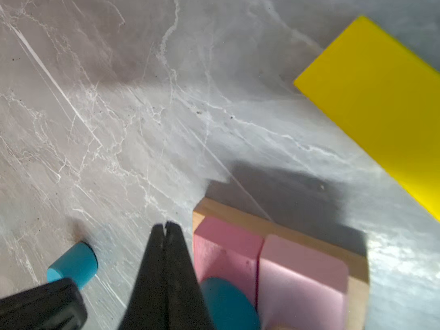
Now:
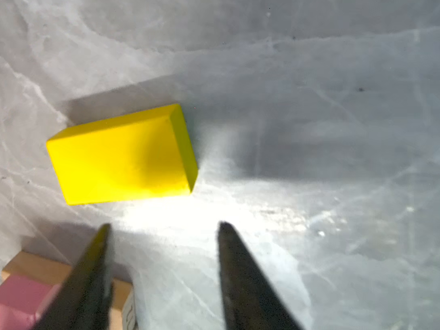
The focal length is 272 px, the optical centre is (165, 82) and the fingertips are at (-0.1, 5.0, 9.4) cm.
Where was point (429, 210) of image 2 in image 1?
out of view
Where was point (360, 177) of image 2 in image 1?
out of view
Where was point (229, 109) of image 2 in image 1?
out of view
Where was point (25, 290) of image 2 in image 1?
[233, 234]
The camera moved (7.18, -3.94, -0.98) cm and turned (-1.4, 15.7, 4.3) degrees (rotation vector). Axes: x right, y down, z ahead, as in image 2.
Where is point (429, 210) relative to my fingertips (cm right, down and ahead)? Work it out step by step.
Same point in image 1: out of view, so can't triangulate
Estimated depth ≈ 9.2 cm
Right of the camera ≈ 9.0 cm
Down from the camera ≈ 4.1 cm
Offset = (right, down, depth) − fingertips = (9.0, 4.1, 9.2) − (-0.1, 5.0, 9.4) = (9.1, -0.9, -0.2) cm
If I closed now, would that point be between the fingertips? no
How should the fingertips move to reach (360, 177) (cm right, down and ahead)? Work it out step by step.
Same point in image 1: out of view, so can't triangulate
Estimated depth ≈ 9.7 cm
Right of the camera ≈ 6.9 cm
Down from the camera ≈ 3.2 cm
Offset = (right, down, depth) − fingertips = (6.9, 3.2, 9.7) − (-0.1, 5.0, 9.4) = (7.0, -1.8, 0.3) cm
If I closed now, would that point be between the fingertips? no
